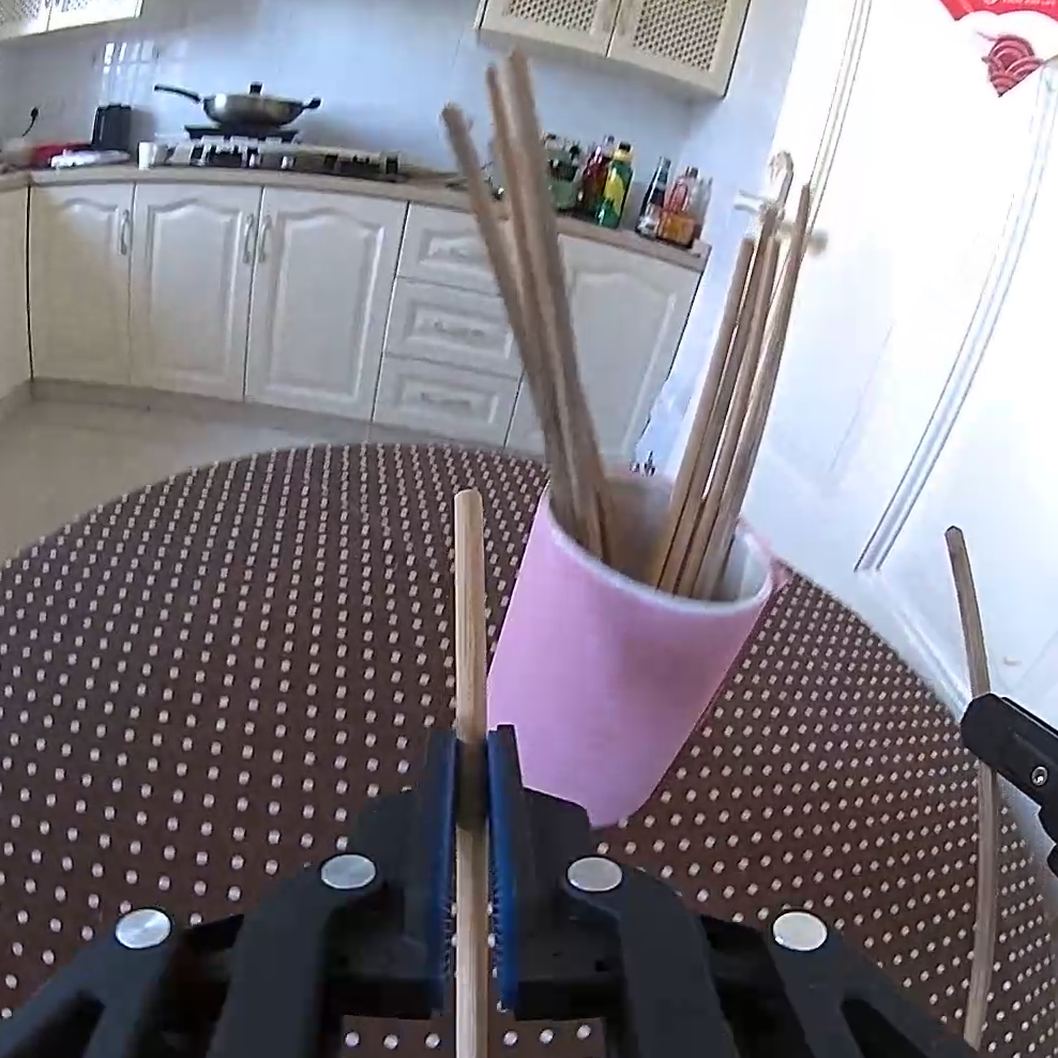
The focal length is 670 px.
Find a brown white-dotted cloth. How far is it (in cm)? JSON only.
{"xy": [166, 710], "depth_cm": 24.1}
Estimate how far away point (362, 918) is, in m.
0.07
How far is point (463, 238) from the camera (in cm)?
156.5
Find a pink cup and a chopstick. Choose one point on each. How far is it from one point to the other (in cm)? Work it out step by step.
Pink cup: pixel (606, 670), depth: about 19.3 cm
Chopstick: pixel (987, 840), depth: about 16.0 cm
Difference in the image plane: about 14.5 cm
Depth difference = 19.3 - 16.0 = 3.3 cm
Straight-line distance = sqrt(difference in the image plane^2 + depth difference^2) = sqrt(14.5^2 + 3.3^2) = 14.9 cm
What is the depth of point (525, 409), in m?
1.87
